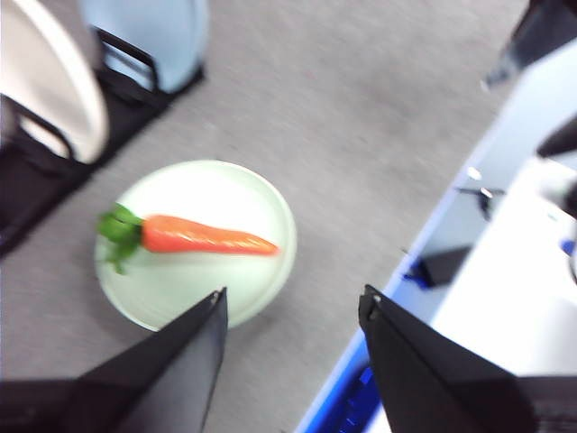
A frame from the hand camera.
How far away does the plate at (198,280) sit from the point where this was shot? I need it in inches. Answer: 17.0 inches
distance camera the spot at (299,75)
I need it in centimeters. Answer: 57.8 centimeters
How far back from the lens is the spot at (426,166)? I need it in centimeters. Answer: 50.9 centimeters
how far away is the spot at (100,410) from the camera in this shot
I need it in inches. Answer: 2.4 inches
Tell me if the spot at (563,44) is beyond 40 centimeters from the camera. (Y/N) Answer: N
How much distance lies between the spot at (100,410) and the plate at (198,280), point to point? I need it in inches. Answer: 14.9 inches
